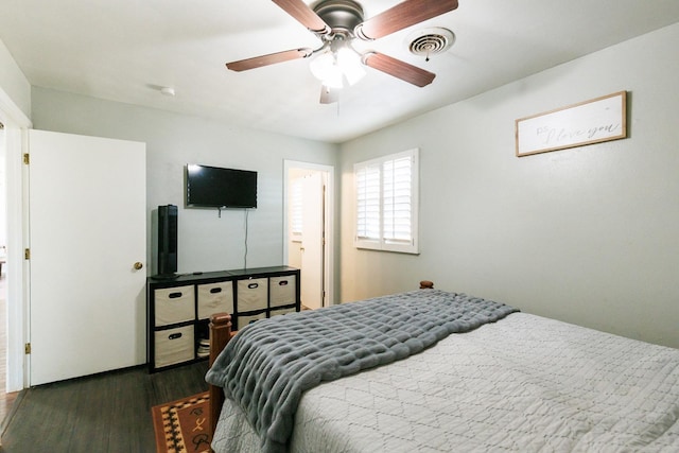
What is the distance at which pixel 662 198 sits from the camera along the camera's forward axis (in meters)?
1.78

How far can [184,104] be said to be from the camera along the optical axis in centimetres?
295

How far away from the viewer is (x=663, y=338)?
5.86 ft

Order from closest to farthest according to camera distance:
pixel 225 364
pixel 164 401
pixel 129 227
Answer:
pixel 225 364, pixel 164 401, pixel 129 227

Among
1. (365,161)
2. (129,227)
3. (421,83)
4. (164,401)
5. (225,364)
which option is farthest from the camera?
(365,161)

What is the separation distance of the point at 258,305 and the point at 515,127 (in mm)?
2928

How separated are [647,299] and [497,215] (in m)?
1.05

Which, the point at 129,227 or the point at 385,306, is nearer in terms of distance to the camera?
the point at 385,306

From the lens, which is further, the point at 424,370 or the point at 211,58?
the point at 211,58

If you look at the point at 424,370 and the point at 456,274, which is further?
the point at 456,274

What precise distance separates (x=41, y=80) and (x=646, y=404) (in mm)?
4092

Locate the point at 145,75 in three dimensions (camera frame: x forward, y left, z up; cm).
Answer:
(238, 151, 118)

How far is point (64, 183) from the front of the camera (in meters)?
2.49

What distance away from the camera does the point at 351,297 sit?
416cm

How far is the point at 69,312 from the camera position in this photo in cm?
253

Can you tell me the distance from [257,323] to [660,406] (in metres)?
1.64

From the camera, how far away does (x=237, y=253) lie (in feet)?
11.7

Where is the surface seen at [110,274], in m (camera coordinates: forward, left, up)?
(2.67, 2.00, -0.42)

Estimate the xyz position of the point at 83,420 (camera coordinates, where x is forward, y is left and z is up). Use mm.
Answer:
(2010, 1687, -1278)

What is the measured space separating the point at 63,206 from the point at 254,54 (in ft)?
6.55

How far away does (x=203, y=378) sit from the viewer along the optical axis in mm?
2623

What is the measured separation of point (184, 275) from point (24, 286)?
1140mm

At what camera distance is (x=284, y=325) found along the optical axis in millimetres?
1619
